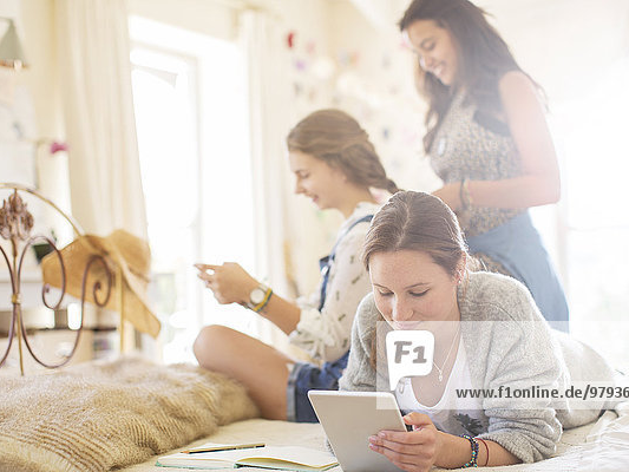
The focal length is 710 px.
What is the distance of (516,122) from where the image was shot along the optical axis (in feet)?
3.86

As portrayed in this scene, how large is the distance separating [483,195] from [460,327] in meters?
0.26

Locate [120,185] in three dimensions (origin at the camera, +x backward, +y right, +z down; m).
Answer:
(-2.76, -0.76, -0.20)

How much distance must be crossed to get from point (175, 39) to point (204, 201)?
2.56 ft

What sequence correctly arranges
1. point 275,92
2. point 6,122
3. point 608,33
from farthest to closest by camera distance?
point 275,92, point 6,122, point 608,33

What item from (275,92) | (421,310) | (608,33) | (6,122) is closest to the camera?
(421,310)

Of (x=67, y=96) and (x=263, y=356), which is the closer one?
(x=263, y=356)

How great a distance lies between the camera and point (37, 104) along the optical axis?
8.71 feet

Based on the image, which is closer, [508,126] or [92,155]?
[508,126]

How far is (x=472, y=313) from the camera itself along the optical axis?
3.14ft

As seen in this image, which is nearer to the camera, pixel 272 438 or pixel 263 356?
pixel 272 438

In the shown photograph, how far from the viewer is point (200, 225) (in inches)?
138

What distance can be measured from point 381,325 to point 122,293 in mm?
932

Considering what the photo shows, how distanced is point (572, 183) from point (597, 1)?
0.28 meters

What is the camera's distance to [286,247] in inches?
131

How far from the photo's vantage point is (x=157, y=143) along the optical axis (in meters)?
3.32

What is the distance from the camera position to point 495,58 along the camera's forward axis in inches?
46.5

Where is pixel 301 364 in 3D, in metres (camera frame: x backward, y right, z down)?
(-1.51, -0.03, 0.27)

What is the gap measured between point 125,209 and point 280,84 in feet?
3.32

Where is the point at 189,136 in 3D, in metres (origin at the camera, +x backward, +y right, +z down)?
(-3.44, -0.61, -0.49)

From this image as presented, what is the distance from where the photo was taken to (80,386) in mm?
1234

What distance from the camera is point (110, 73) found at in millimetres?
2747

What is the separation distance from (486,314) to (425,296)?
0.33 ft
